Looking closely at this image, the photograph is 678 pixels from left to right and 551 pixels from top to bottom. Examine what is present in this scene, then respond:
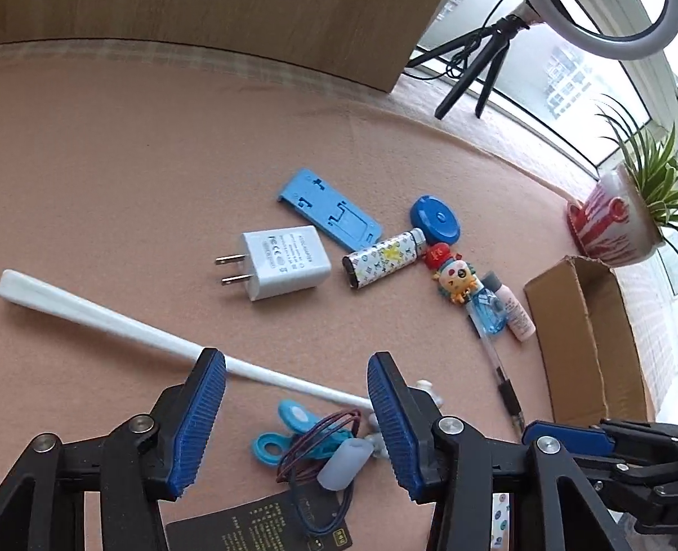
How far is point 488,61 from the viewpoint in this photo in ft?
1.220

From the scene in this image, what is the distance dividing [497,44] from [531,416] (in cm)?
44.6

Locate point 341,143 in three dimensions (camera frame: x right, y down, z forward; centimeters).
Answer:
(0.4, -11.6, 29.3)

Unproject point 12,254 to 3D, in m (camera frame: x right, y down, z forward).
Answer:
(-0.183, -0.011, 0.131)

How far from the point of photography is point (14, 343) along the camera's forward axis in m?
0.117

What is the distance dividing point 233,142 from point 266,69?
13.0cm

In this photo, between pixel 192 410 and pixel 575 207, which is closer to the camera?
pixel 192 410

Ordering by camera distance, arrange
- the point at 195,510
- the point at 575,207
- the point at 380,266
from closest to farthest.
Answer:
the point at 195,510
the point at 380,266
the point at 575,207

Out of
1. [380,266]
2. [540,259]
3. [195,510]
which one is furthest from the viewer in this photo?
[540,259]

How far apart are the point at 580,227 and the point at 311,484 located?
1.875 feet

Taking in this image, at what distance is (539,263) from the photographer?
0.378 meters

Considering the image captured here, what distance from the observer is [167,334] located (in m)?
0.151

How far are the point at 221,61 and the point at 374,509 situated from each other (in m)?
0.393

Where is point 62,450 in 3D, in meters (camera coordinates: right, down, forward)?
(-0.064, 0.043, 0.055)

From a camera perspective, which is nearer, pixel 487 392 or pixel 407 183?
pixel 487 392

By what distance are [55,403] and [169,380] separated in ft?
0.208

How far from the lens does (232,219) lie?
8.31 inches

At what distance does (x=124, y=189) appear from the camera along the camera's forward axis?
7.22 inches

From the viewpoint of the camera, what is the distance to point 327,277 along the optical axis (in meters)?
0.207

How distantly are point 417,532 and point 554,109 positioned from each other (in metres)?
0.860

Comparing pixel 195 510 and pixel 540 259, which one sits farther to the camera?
pixel 540 259

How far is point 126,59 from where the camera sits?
0.230 meters

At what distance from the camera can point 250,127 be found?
254 mm
